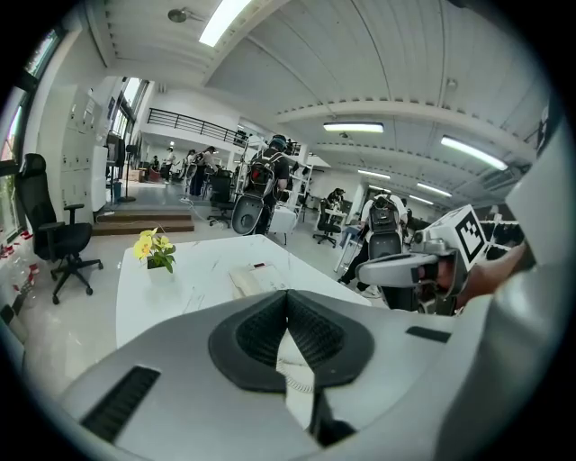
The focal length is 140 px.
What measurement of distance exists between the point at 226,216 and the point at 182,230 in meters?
1.163

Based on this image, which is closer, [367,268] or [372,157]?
[367,268]

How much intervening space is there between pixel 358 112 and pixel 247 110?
100.79 inches

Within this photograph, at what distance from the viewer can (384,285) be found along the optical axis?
0.422ft

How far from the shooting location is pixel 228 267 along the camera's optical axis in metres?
0.475

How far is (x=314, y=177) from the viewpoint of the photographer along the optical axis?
578.9cm

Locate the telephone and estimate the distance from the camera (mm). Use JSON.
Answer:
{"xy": [256, 277], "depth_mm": 380}

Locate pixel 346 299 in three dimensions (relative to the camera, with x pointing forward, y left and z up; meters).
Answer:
(0.455, -0.224, -0.272)

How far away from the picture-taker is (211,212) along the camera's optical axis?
3.203 meters

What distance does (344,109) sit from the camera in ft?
6.258

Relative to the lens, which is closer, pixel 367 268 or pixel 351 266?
pixel 367 268

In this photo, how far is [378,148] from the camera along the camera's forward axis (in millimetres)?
3179

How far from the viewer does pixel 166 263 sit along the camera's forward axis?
0.274 m

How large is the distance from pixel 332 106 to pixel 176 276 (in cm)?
322.2

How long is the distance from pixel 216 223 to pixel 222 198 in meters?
0.569

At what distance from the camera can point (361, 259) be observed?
1.493m

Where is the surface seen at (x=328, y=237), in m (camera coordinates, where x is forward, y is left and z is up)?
(3.483, -1.110, -0.254)

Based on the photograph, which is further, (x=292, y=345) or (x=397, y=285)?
(x=292, y=345)
